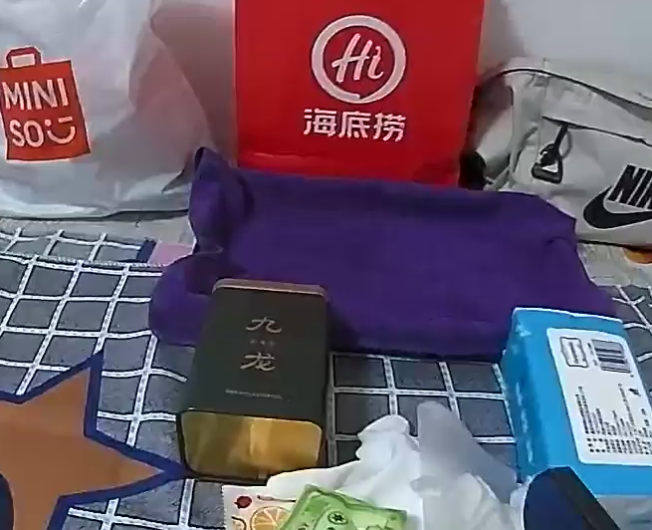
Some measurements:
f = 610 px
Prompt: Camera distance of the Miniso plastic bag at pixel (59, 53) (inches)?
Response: It's 17.2 in away.

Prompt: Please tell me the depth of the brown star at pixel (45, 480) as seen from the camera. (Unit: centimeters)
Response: That's 32.0 cm.

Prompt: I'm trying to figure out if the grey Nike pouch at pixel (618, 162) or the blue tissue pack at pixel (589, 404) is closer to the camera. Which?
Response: Going with the blue tissue pack.

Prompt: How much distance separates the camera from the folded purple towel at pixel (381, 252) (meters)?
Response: The camera is 0.555 m from the folded purple towel at pixel (381, 252).

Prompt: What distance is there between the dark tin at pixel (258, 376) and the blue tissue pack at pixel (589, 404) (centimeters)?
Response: Somewhere around 20.0 cm.

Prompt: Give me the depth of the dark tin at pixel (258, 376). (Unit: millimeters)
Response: I'd say 331 mm.

